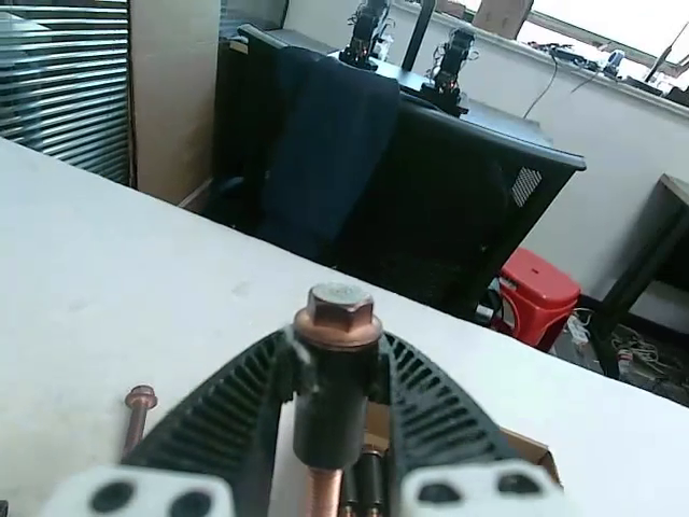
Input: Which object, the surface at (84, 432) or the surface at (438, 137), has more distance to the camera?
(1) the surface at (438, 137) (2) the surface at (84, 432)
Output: (1) the surface at (438, 137)
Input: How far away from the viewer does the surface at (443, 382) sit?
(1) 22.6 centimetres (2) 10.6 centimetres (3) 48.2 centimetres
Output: (2) 10.6 centimetres
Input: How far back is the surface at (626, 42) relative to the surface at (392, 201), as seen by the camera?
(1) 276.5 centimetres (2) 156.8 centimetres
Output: (2) 156.8 centimetres
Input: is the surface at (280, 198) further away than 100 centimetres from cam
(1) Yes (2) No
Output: (2) No
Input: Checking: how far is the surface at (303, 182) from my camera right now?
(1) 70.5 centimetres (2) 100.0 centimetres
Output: (1) 70.5 centimetres
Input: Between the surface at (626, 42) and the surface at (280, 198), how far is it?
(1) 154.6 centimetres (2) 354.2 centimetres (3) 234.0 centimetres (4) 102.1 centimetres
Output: (3) 234.0 centimetres
